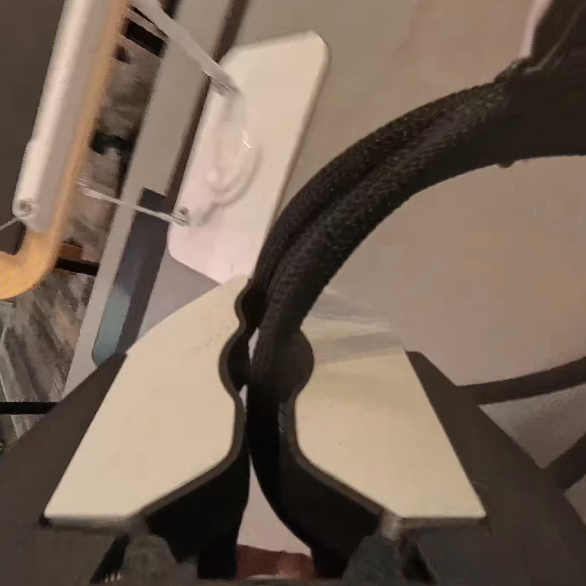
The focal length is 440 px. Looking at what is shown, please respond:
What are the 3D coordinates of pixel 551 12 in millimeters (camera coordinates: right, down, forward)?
(44, -48, 80)

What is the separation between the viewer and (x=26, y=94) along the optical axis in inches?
11.23

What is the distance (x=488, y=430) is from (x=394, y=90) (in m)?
0.29

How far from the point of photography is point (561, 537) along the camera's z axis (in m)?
0.06

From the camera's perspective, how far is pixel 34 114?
28.6 centimetres

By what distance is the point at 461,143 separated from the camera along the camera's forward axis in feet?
0.24

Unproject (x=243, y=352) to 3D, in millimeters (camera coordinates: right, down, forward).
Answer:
(-12, 14, 101)

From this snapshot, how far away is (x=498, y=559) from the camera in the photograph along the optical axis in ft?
0.19

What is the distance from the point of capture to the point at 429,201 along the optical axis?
0.914 ft

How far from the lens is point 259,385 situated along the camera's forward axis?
0.301 ft

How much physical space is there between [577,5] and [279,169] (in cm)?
31.1

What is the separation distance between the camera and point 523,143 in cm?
7.7

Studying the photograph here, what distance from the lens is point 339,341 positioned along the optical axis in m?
0.10

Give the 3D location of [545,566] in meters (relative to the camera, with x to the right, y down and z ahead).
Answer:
(0.033, 0.036, 0.058)
